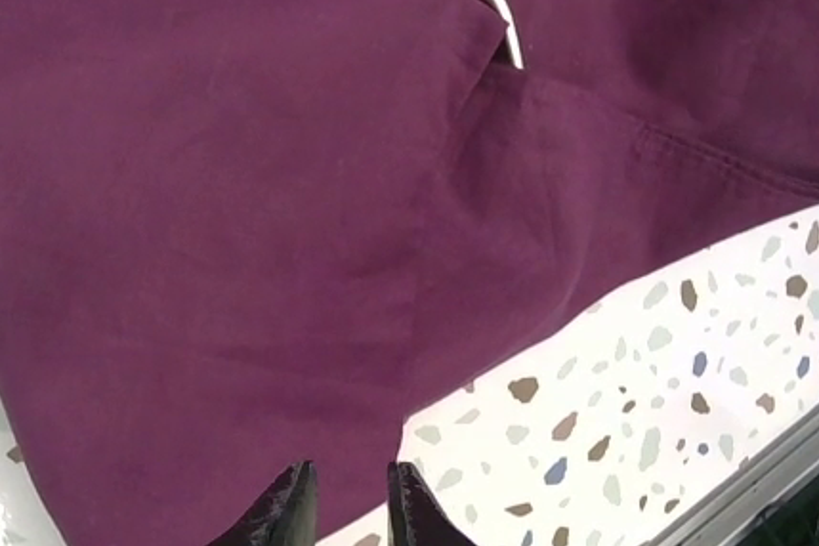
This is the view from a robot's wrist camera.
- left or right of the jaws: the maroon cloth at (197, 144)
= left
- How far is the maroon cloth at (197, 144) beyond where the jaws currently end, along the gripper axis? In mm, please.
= 162
